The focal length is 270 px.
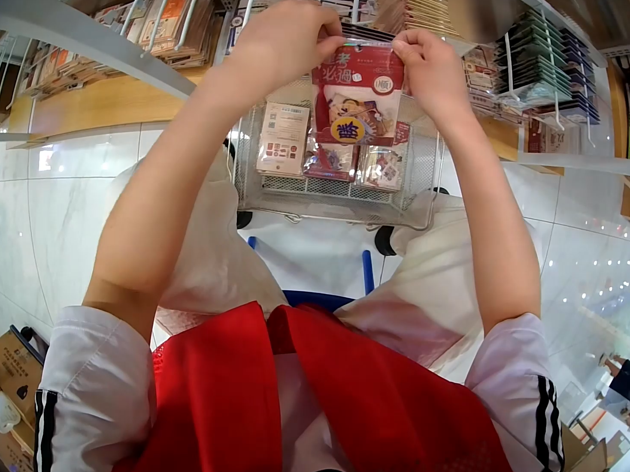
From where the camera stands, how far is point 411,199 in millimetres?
566

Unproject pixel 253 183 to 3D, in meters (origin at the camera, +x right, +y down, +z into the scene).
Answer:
(-0.134, -0.113, 0.559)

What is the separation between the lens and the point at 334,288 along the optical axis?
30.44 inches

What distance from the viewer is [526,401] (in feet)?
0.426

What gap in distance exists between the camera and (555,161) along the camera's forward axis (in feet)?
1.614

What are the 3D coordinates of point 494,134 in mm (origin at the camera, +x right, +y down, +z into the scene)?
(486, -273, 555)

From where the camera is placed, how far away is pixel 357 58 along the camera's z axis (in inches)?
8.90

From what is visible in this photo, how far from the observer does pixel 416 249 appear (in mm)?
412

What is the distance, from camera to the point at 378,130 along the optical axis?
294 mm

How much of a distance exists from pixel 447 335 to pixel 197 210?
1.141ft

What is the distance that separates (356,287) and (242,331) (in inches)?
23.43

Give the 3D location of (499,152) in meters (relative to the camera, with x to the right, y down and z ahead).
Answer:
(0.514, -0.229, 0.578)

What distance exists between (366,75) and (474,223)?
19.1 cm

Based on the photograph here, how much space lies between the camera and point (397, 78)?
236mm

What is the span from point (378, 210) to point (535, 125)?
0.579m

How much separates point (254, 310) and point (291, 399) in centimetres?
9.0

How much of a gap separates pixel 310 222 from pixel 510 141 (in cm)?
63.1

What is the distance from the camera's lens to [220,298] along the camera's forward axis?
0.305 meters
